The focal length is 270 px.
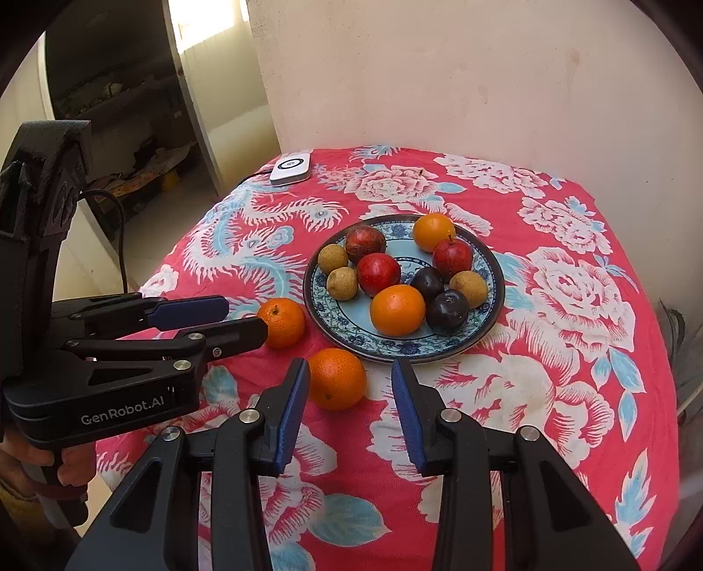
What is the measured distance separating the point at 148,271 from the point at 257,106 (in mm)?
1230

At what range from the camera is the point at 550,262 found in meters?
0.202

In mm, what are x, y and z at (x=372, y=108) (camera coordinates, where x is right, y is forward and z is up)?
(33, 361, 304)

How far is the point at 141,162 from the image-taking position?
2153mm

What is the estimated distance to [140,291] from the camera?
0.255 meters

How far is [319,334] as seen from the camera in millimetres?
183

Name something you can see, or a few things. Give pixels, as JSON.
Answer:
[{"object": "blue patterned plate", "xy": [398, 355]}]

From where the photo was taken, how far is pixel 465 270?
0.179m

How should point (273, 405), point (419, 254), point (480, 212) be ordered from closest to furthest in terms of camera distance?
point (273, 405) → point (419, 254) → point (480, 212)

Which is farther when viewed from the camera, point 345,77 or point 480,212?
point 345,77

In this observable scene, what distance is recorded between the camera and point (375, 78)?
1.048 feet

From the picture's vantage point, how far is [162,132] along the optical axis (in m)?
2.120

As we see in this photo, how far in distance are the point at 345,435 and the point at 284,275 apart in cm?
14.5

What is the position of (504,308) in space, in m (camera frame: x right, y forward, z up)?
(0.112, 0.177, -0.009)

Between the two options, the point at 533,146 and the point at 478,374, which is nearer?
the point at 478,374

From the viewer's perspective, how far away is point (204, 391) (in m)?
0.163

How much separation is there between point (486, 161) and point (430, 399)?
411 millimetres

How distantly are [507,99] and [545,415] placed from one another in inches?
16.24
